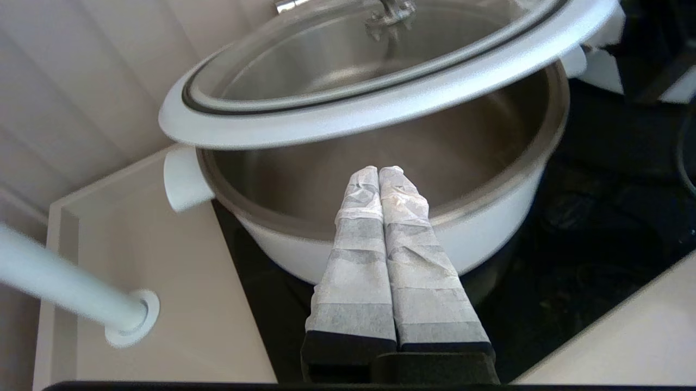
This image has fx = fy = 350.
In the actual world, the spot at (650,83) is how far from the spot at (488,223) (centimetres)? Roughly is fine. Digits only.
13

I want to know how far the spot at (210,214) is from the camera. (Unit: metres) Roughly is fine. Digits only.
0.40

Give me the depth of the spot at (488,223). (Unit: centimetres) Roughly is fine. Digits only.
25

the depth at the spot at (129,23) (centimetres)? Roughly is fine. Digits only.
40

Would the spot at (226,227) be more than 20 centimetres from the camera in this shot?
Yes

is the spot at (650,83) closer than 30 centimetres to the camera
Yes

